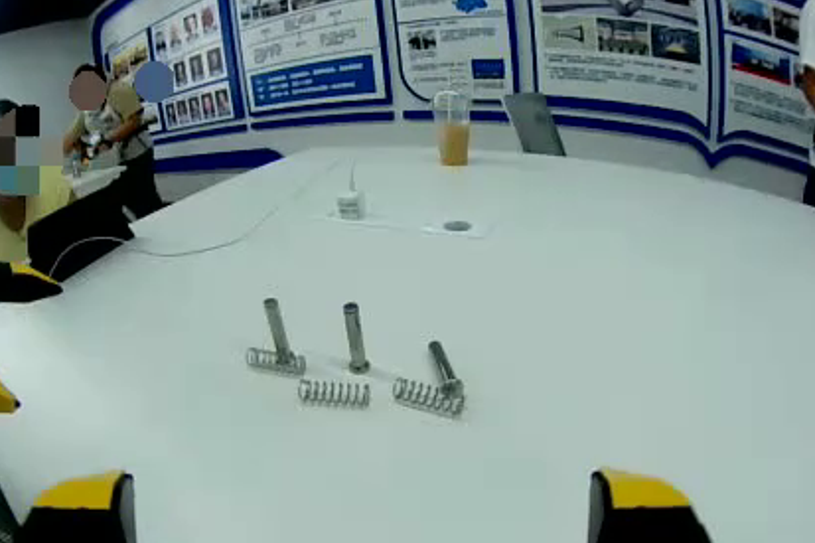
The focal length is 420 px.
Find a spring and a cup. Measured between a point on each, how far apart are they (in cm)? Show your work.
Spring: at (417, 395), depth ≈ 29.4 cm
Cup: at (450, 109), depth ≈ 86.0 cm
Gap in the image plane ≈ 49.6 cm
Depth gap = 86.0 − 29.4 = 56.6 cm
Distance = √(gap in the image plane² + depth gap²) = √(49.6² + 56.6²) = 75.3 cm
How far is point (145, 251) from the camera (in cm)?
64.4
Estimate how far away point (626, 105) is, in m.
1.650
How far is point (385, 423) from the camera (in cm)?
27.4
